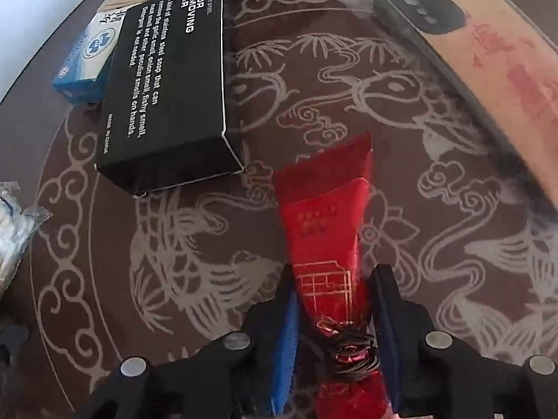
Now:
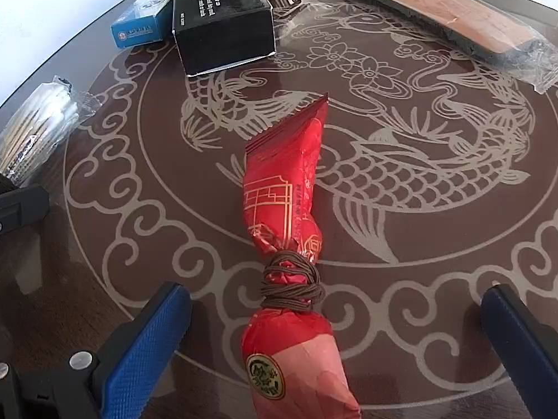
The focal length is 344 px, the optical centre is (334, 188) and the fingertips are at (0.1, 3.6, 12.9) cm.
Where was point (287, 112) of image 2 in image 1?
[246, 298]
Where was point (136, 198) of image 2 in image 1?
[100, 365]
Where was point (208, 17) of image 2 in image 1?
[134, 140]
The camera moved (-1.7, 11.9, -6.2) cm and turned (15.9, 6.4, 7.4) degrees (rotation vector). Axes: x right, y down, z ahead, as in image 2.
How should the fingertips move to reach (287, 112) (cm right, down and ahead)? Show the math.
Same point in image 1: (246, 298)
Lens distortion: small
Without the rotation = (246, 298) rotated by (-15.9, -6.4, -7.4) degrees = (211, 440)
Parallax in y = 440 - 112 = 328 px
Pixels from centre = 440 - 188 = 252 px
Depth = (focal length · move down - pixels from centre · move ahead) / parallax = (344 · 11.9 - 252 · (-6.2)) / 328 = (4093.6 - (-1562.4)) / 328 = 5656 / 328 = 17.2 cm
Right of the camera = (x - centre x) · depth / focal length = (287 - 334) · 17.2 / 344 = -2.4 cm
Down from the camera = (y - centre y) · depth / focal length = (112 - 188) · 17.2 / 344 = -3.8 cm
From the fingertips = (right, down, depth) - fingertips = (-2.4, -3.8, 17.2) - (0.1, 3.6, 12.9) = (-2.5, -7.4, 4.3) cm
Between the fingers? no
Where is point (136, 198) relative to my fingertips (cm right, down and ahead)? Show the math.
Same point in image 1: (100, 365)
Lens distortion: too large to triangulate
Depth by eye ≈ 13.9 cm
Right of the camera ≈ -9.1 cm
Down from the camera ≈ 0.5 cm
From the fingertips = (right, down, depth) - fingertips = (-9.1, 0.5, 13.9) - (0.1, 3.6, 12.9) = (-9.2, -3.1, 1.0) cm
Between the fingers? no
